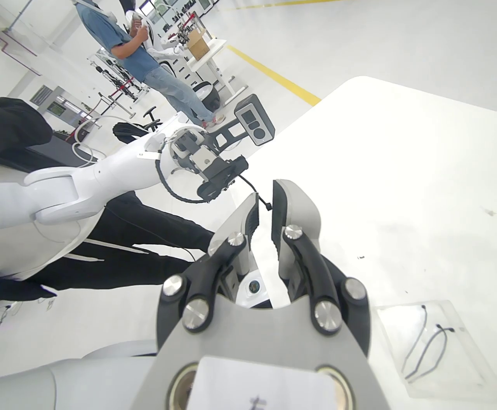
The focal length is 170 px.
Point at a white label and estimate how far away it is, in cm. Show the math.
Pixel: (225, 383)
Endpoints: (193, 383), (333, 383)
Size in the image = 333 - 193 = 140 px
Actual size ≈ 3.5 cm
Distance = focal length · actual size / size in the image = 170 · 3.5 / 140 = 4.2 cm
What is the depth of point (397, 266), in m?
0.301
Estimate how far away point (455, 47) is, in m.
1.218
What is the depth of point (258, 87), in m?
2.388
